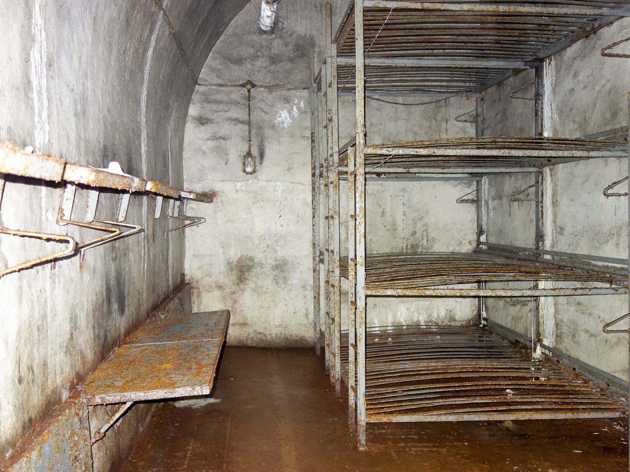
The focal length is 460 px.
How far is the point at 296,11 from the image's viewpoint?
5.85 meters

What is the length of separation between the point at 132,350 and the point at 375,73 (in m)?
3.71

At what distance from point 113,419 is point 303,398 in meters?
2.40

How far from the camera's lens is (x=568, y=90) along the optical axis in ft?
14.3

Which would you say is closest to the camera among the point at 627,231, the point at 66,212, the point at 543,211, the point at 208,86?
the point at 66,212

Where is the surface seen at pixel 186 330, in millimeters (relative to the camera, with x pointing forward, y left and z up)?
(3463, 967, -706)

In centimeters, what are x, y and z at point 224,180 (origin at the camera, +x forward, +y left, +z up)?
(591, 116, 72)

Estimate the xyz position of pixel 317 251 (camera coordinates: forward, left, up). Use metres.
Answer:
(5.80, -0.03, -0.19)

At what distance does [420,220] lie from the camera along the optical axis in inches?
240

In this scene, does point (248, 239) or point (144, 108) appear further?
point (248, 239)

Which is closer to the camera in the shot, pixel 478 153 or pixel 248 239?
pixel 478 153

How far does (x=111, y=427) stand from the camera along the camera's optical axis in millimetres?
2840

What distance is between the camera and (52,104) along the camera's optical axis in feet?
6.87

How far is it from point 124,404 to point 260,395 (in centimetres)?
187

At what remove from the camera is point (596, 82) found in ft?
13.1

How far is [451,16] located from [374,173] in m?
2.00

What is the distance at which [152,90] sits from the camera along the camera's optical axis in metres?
3.90

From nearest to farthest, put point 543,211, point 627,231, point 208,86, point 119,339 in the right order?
point 119,339, point 627,231, point 543,211, point 208,86

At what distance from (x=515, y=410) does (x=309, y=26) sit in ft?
16.1

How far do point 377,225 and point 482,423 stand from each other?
9.07ft

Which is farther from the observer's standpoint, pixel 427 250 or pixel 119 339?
pixel 427 250

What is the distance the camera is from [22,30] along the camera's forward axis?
5.80 feet

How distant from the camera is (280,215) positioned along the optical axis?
6.00 meters
